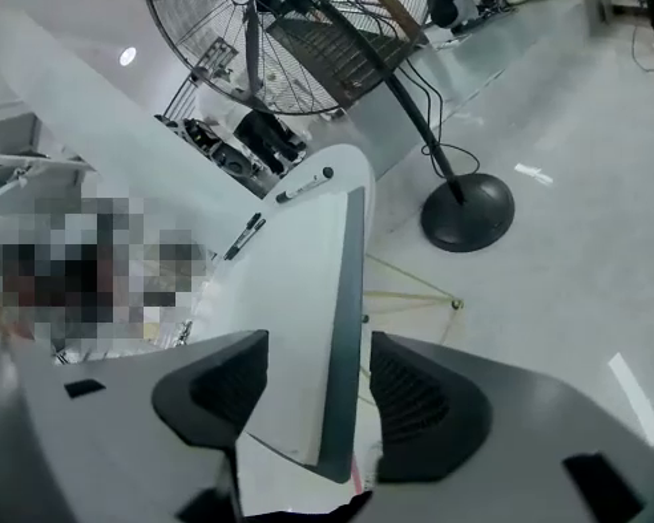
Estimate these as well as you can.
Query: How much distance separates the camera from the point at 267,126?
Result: about 74 in
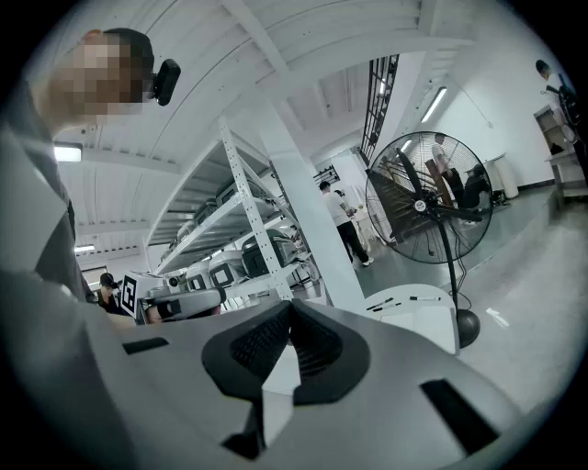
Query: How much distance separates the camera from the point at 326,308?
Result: about 3 in
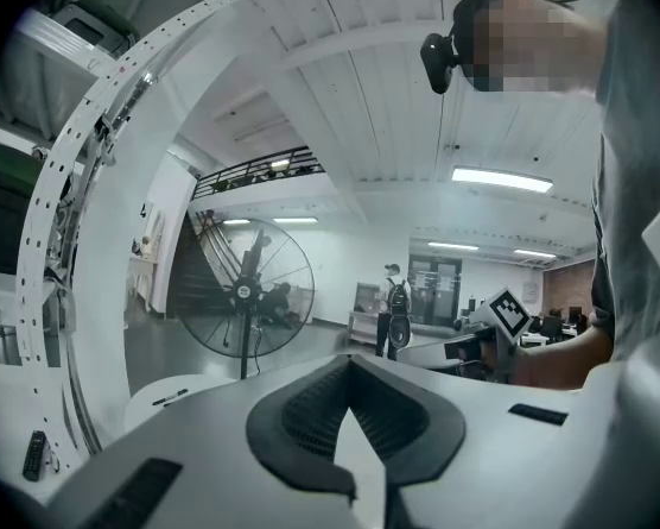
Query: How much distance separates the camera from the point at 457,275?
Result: about 160 in
